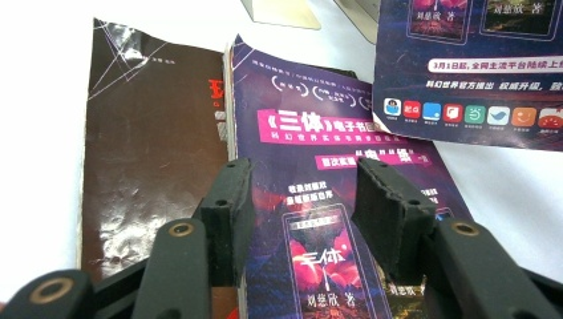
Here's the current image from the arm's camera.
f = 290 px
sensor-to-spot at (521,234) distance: 24.3 cm
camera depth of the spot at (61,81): 15.1 cm
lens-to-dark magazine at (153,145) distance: 15.0 cm
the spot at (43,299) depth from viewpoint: 4.9 cm
